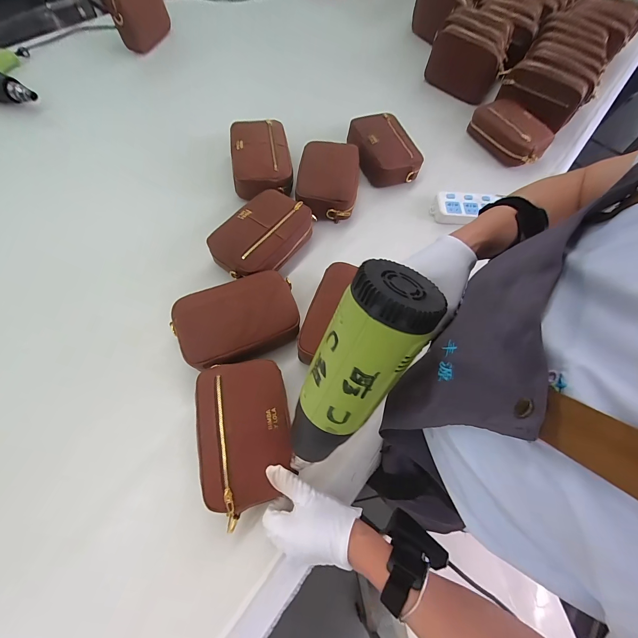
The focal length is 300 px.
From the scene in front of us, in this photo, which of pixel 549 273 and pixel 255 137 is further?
pixel 255 137

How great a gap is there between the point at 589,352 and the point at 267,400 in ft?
1.158

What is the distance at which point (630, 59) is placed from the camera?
3.658 feet

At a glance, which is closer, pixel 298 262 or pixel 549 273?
pixel 549 273

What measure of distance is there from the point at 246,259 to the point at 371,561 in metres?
0.452

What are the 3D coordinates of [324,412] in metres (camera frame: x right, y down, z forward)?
(0.004, 0.083, 0.264)

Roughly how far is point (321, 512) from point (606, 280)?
353mm

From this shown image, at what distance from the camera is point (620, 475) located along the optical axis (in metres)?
0.139

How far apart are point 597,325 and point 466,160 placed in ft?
2.998

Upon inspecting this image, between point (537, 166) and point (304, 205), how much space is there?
2.703ft

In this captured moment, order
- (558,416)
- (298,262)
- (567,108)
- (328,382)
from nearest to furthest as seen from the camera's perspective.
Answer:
(558,416), (328,382), (298,262), (567,108)

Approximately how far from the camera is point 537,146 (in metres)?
0.730

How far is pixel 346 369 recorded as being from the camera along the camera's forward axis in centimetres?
23.2

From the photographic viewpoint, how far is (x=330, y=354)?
9.51 inches

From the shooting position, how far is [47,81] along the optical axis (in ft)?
2.684

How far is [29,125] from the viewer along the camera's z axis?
28.38 inches

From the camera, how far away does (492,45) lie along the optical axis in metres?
0.769

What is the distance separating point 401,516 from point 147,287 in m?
0.654

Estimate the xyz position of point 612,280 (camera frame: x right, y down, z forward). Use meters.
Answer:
(0.172, -0.023, 0.175)

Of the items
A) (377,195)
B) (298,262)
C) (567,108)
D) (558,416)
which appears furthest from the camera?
(567,108)

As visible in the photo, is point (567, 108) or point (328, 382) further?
point (567, 108)

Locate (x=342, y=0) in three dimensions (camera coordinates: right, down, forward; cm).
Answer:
(7.5, -101.3, 95.3)

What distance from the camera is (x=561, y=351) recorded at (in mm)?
185
